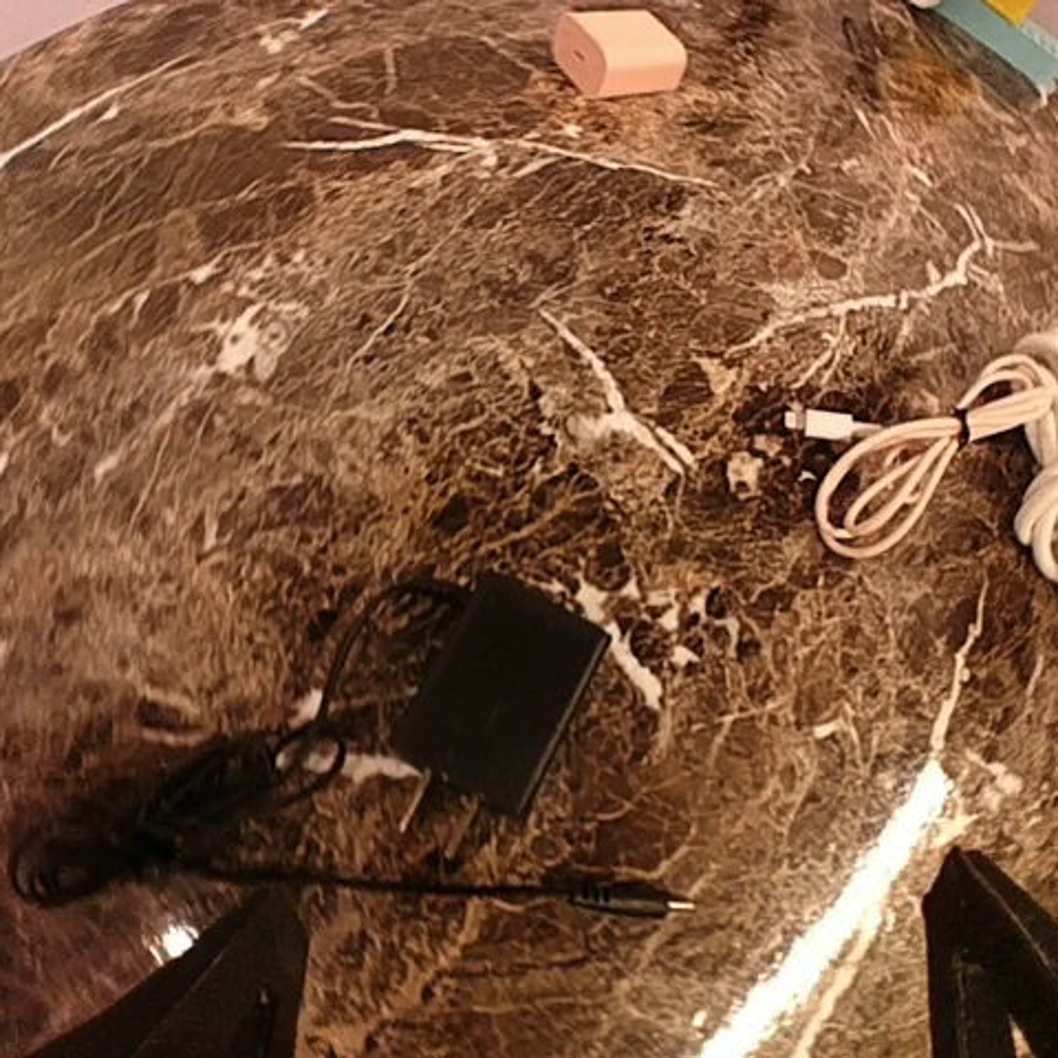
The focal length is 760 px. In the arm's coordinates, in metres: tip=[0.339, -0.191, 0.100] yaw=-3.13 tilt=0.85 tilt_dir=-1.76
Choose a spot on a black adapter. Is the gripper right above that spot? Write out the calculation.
Black adapter: at (514, 666)
Where the gripper would land: (510, 891)
Offset right in the image ≈ -0.002 m
Offset up in the image ≈ 0.053 m
Image right, in the arm's axes = (cos(yaw), sin(yaw)) = (cos(-3.13), sin(-3.13)) = (-1.000, -0.012)
Image up, in the arm's axes = (-sin(yaw), cos(yaw)) = (0.012, -1.000)
Move = offset right × image right + offset up × image up = -0.002 × (-1.000, -0.012) + 0.053 × (0.012, -1.000) = (0.003, -0.053) m
Target = tip + move = (0.339, -0.191) + (0.003, -0.053) = (0.342, -0.244) m
Length of the move = √(0.003² + (-0.053)²) = 0.053 m
Lined up (within 0.02 m)? 0.053 ≥ 0.02, so no
